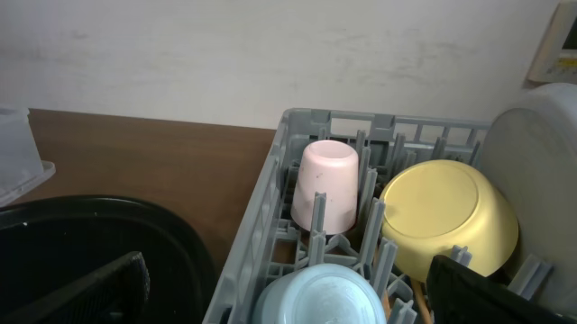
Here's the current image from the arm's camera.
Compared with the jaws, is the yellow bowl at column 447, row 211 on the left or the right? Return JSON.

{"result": "right"}

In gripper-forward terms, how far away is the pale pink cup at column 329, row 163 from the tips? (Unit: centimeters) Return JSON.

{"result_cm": 19.3}

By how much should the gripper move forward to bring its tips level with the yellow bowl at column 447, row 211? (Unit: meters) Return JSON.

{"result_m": 0.141}

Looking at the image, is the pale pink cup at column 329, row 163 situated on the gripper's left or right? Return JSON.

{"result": "right"}

